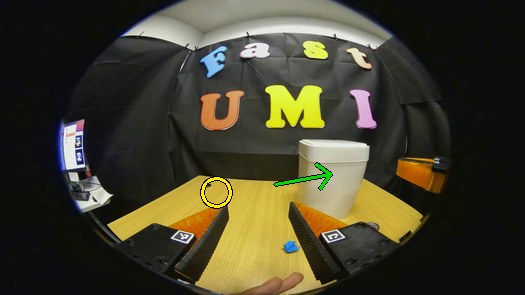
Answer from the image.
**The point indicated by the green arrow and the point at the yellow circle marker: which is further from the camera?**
point at the yellow circle marker

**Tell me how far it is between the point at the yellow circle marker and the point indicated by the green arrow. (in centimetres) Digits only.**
47.3

